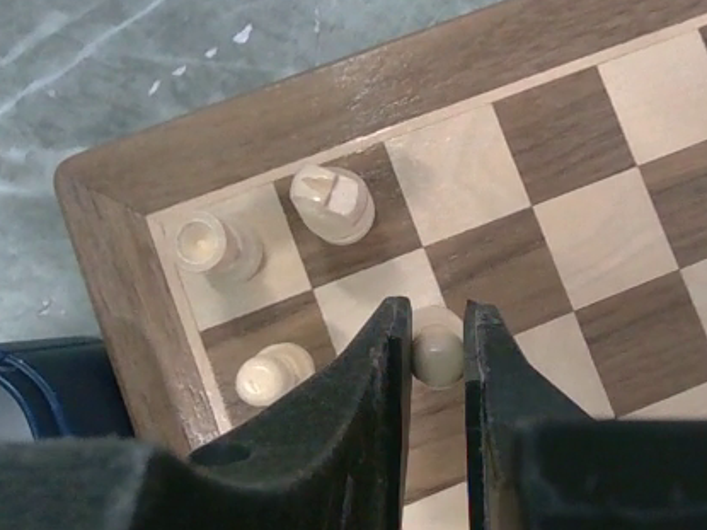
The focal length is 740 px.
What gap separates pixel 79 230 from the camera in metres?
0.204

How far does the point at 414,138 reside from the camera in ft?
0.641

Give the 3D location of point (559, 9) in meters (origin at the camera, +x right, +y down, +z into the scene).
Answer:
(0.056, -0.070, 0.193)

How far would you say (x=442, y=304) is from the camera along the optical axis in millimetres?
192

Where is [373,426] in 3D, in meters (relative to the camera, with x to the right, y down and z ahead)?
(0.003, 0.021, 0.097)

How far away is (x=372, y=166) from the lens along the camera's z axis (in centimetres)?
19.6

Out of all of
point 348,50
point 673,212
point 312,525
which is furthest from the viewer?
point 348,50

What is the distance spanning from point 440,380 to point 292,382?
4.5 centimetres

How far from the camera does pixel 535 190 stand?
0.191 m

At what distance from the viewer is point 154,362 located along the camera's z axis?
19.9 cm

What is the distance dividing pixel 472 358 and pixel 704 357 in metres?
0.103

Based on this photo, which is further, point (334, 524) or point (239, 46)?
point (239, 46)

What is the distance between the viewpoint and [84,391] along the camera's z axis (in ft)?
0.609

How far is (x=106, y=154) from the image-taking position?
204mm

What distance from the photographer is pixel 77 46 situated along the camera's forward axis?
23.2 cm

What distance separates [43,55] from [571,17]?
0.156 metres

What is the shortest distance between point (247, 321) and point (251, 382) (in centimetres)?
2.0

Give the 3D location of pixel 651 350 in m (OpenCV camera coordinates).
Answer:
(0.078, 0.023, 0.186)

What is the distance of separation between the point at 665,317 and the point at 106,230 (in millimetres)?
147

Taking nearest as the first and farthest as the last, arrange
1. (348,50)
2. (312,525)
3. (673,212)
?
(312,525) < (673,212) < (348,50)

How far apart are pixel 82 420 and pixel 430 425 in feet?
0.266

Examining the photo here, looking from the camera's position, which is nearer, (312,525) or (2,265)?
(312,525)

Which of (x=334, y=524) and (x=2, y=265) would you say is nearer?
(x=334, y=524)
